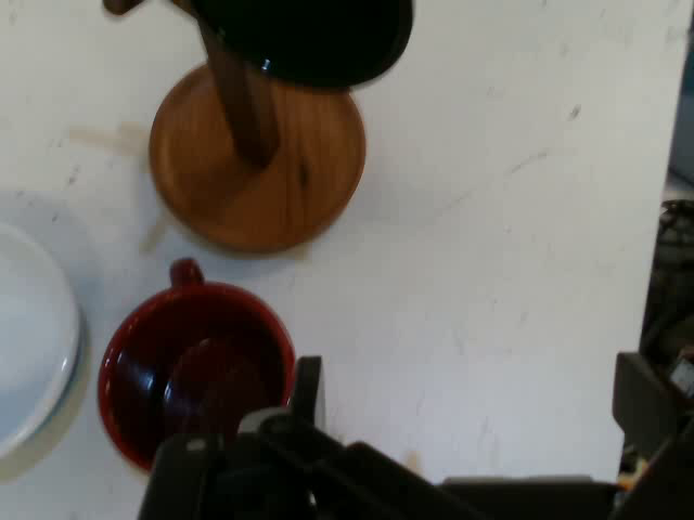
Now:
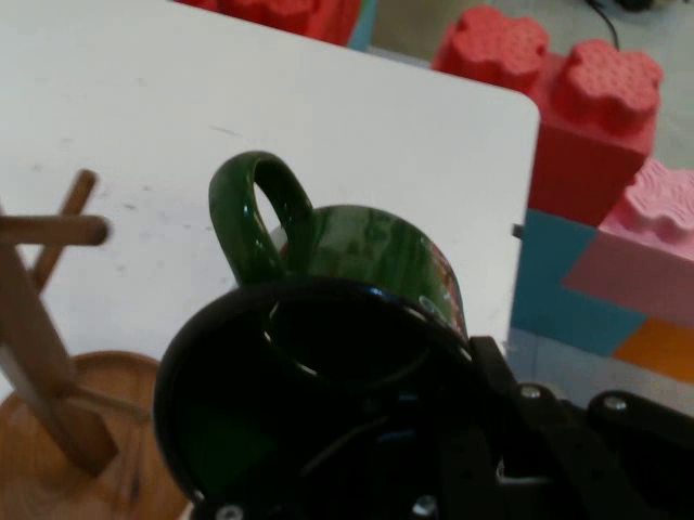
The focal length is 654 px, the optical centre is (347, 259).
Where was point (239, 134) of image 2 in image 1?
out of view
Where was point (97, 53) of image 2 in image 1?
out of view
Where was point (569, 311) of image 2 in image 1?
out of view
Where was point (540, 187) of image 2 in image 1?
out of view
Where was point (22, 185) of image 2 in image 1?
out of view
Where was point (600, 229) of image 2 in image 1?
out of view
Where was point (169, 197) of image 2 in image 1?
out of view
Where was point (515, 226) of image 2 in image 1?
out of view
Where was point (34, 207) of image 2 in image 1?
out of view
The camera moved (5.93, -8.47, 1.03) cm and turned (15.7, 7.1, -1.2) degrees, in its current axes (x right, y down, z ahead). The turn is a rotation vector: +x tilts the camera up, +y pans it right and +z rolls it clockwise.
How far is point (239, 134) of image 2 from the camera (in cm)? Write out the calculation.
In image 1: out of view, so can't triangulate
Depth by eye ≈ 62.8 cm
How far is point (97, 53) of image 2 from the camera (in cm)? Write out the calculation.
In image 1: out of view, so can't triangulate
Depth by eye ≈ 67.1 cm
